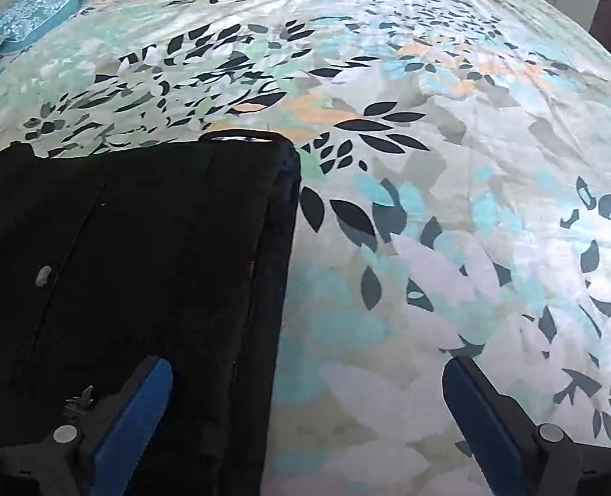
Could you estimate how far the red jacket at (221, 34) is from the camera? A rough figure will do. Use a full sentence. I don't see the red jacket anywhere in the frame.
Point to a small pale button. (43, 274)
